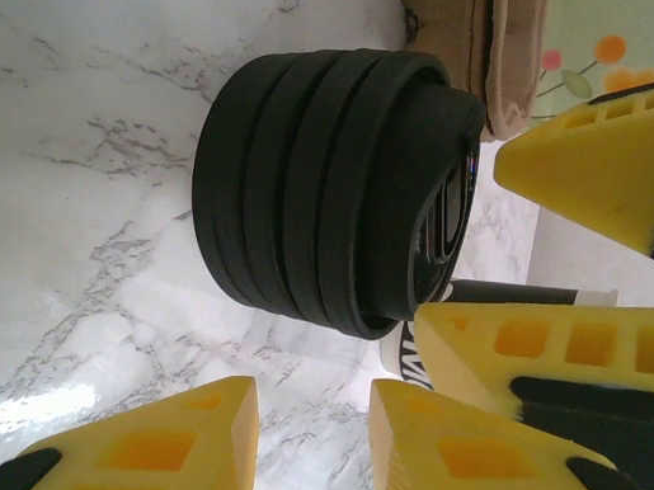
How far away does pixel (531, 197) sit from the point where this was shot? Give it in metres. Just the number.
0.185

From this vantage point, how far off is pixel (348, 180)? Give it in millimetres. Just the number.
121

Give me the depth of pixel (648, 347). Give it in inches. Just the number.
3.5

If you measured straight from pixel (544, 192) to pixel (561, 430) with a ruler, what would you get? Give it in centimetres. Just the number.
11.6

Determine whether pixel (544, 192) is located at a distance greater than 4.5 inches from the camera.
Yep.

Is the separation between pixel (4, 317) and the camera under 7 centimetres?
Nope.

